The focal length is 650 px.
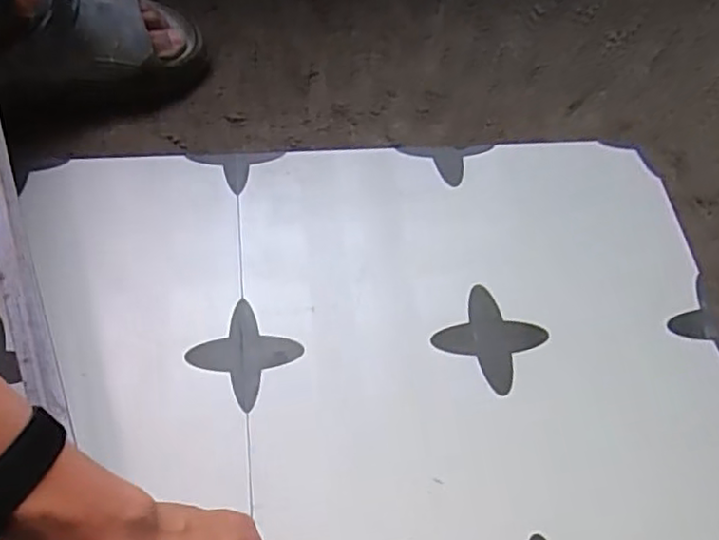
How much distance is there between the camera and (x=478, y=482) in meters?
0.49

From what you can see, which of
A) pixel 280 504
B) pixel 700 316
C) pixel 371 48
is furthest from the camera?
pixel 371 48

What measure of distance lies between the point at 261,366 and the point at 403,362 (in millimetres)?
113

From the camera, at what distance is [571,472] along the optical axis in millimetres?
499

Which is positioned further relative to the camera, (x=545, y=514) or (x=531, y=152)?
(x=531, y=152)

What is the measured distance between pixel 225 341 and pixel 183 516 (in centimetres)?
17.9

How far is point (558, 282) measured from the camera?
0.57 metres

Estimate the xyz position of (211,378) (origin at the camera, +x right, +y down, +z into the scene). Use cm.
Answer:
(-11.6, 8.5, 49.7)

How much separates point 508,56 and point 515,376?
0.38 m

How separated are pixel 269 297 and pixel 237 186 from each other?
12.0 centimetres

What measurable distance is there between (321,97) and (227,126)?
103 millimetres

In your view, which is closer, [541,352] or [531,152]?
[541,352]

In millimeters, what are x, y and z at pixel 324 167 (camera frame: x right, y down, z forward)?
(-35, -96, 615)

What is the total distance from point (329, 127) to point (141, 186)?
0.20 m

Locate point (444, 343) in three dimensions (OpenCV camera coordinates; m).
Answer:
(0.068, 0.060, 0.535)

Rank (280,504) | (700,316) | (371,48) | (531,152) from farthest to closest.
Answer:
(371,48)
(531,152)
(700,316)
(280,504)

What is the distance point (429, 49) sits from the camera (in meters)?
0.72

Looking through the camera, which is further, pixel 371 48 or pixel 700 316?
pixel 371 48

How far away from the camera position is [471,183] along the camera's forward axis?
626 mm

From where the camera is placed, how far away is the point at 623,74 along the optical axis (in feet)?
2.43

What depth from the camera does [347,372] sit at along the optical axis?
1.676 ft

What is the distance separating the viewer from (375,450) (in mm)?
488

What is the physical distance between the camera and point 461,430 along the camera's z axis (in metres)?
0.51
